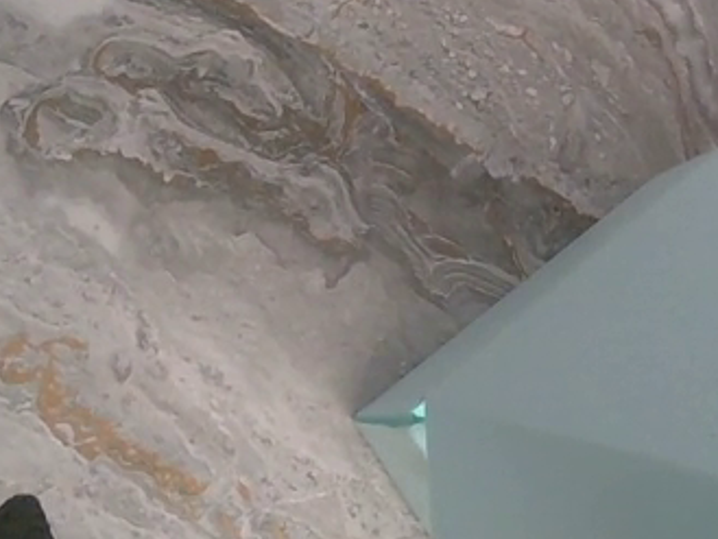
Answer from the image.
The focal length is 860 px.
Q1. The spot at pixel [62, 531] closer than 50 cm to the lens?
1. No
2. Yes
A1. 2

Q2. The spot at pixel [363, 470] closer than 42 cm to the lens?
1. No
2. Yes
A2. 2

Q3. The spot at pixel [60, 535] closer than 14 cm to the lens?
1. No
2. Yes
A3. 1

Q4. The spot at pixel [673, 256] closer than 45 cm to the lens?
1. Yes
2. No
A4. 1

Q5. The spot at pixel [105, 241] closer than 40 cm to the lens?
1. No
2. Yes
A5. 2

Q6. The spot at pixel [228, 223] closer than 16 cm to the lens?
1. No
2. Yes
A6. 1

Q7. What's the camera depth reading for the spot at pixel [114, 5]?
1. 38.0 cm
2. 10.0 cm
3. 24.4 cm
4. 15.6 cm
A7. 3

